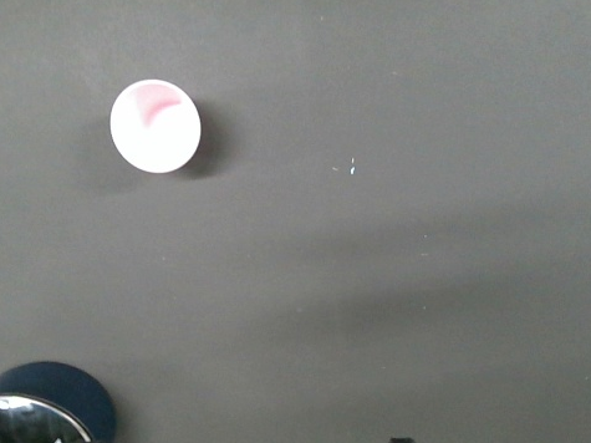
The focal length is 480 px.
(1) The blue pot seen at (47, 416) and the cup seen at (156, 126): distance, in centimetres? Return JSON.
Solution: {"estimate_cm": 32}
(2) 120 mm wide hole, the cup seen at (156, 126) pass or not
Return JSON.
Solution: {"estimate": true}
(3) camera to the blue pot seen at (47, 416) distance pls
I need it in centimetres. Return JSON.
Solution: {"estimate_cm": 50}
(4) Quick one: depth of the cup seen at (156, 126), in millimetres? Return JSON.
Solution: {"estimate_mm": 488}
